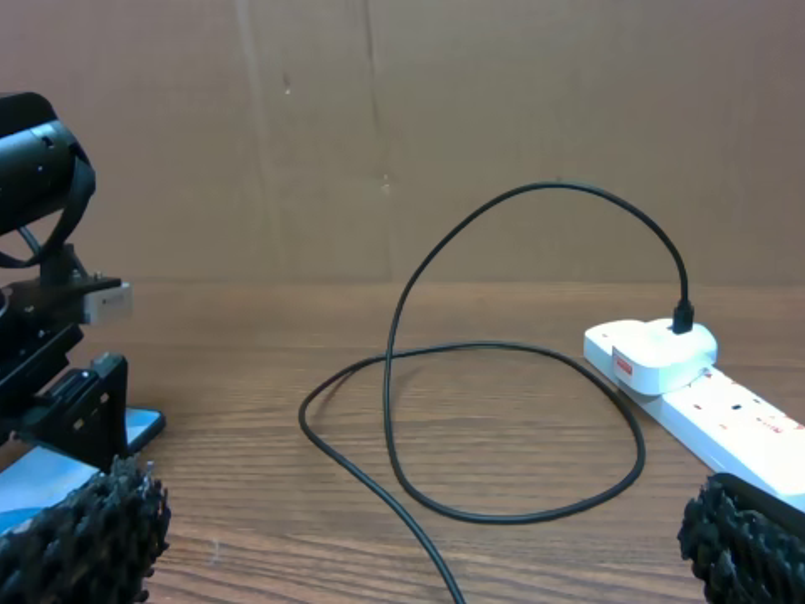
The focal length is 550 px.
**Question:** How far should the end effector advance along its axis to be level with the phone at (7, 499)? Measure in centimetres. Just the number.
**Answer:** 19.3

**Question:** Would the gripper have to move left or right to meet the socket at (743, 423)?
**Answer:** right

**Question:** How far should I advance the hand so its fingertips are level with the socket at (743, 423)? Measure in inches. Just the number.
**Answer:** 8.3

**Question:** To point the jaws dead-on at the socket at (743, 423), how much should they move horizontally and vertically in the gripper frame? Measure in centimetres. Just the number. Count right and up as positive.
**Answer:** 19.4, -14.3

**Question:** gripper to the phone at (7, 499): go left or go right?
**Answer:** left

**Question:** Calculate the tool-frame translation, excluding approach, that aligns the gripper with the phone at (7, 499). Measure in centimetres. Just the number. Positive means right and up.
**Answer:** -28.3, -19.4

